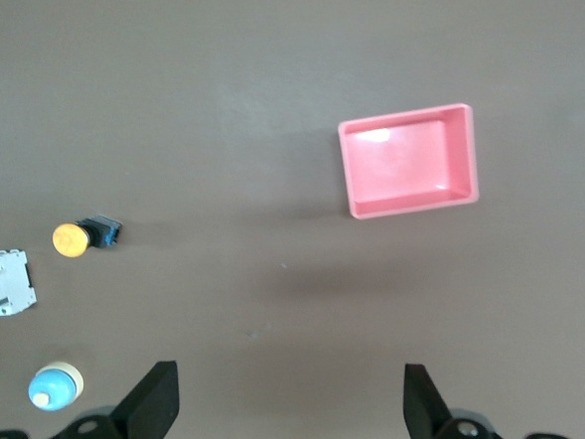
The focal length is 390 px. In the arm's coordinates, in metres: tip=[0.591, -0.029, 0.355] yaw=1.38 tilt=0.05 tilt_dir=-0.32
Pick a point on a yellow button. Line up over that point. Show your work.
Yellow button: pixel (72, 239)
Going straight down, the gripper lands at: (311, 234)
Offset right in the picture ≈ -0.274 m
Offset up in the picture ≈ 0.010 m
Picture right, in the arm's axes = (cos(yaw), sin(yaw)) = (cos(1.38), sin(1.38)) = (0.190, 0.982)
Picture up, in the arm's axes = (-sin(yaw), cos(yaw)) = (-0.982, 0.190)
Move = offset right × picture right + offset up × picture up = -0.274 × (0.190, 0.982) + 0.010 × (-0.982, 0.190) = (-0.062, -0.267) m
Target = tip + move = (0.591, -0.029) + (-0.062, -0.267) = (0.529, -0.296) m
Distance to move = √((-0.062)² + (-0.267)²) = 0.274 m
Lined up before moving (within 0.02 m)? 0.274 ≥ 0.02, so no
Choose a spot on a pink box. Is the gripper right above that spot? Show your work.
Pink box: pixel (409, 160)
Going straight down, the gripper lands at: (311, 234)
Offset right in the picture ≈ 0.129 m
Offset up in the picture ≈ 0.097 m
Picture right, in the arm's axes = (cos(yaw), sin(yaw)) = (cos(1.38), sin(1.38)) = (0.190, 0.982)
Picture up, in the arm's axes = (-sin(yaw), cos(yaw)) = (-0.982, 0.190)
Move = offset right × picture right + offset up × picture up = 0.129 × (0.190, 0.982) + 0.097 × (-0.982, 0.190) = (-0.071, 0.145) m
Target = tip + move = (0.591, -0.029) + (-0.071, 0.145) = (0.520, 0.116) m
Distance to move = √((-0.071)² + 0.145²) = 0.161 m
Lined up (within 0.02 m)? 0.161 ≥ 0.02, so no
